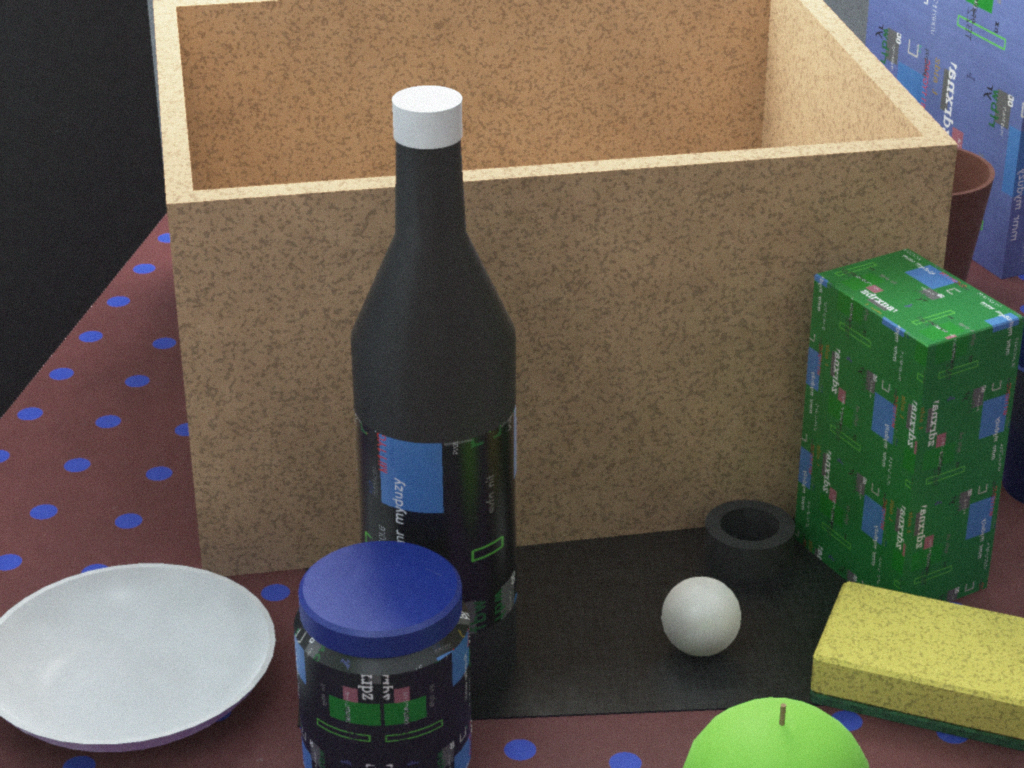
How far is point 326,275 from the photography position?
99.8 cm

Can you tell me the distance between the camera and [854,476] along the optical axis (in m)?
1.04

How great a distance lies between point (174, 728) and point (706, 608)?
265mm

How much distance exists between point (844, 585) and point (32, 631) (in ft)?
1.35

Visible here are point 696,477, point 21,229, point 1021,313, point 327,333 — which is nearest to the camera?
point 327,333

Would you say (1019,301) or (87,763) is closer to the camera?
(87,763)

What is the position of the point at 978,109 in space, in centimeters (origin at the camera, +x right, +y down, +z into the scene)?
(31.7, -18.6, 136.2)

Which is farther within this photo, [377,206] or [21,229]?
[21,229]

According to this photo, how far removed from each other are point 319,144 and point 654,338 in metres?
0.32

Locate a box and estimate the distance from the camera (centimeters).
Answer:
(905, 426), 98.8 centimeters

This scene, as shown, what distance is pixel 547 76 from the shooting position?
1276 millimetres

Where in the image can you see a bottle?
(440,387)

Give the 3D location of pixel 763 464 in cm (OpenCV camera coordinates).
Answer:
(13.8, 4.4, 110.2)

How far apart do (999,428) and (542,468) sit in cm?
24.0

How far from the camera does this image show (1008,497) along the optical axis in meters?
1.14

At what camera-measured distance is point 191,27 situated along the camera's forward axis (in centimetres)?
122.0

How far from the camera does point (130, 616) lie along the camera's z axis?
1.03 meters

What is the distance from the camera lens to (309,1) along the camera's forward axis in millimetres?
1225

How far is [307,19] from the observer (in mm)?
1230
